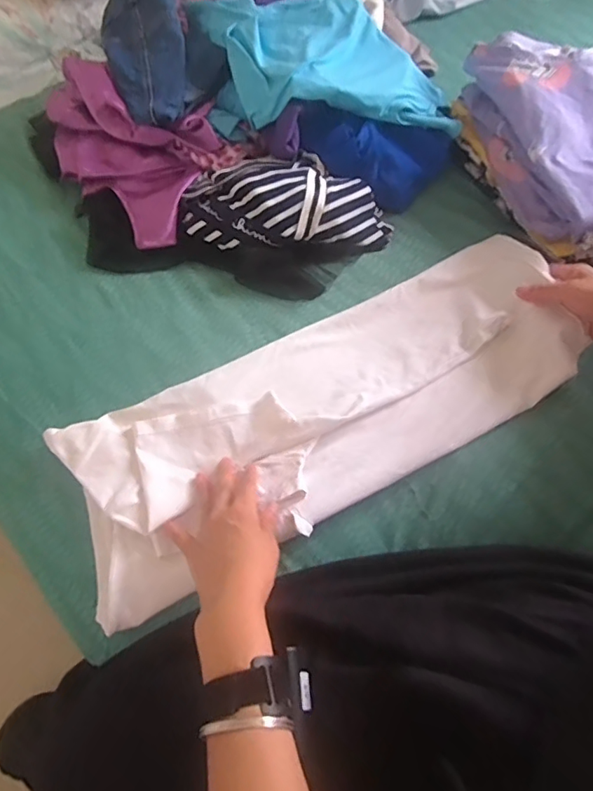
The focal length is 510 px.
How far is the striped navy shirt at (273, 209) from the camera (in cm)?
66.3
